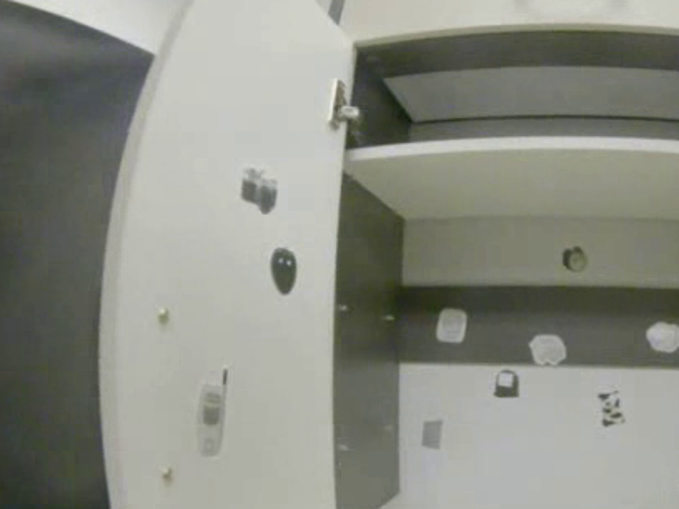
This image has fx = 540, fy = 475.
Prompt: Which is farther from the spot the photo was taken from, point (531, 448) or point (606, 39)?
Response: Point (531, 448).

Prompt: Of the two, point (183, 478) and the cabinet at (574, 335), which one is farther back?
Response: The cabinet at (574, 335).

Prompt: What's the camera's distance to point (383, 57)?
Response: About 55.8 centimetres.

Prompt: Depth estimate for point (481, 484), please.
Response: About 62.2 centimetres.

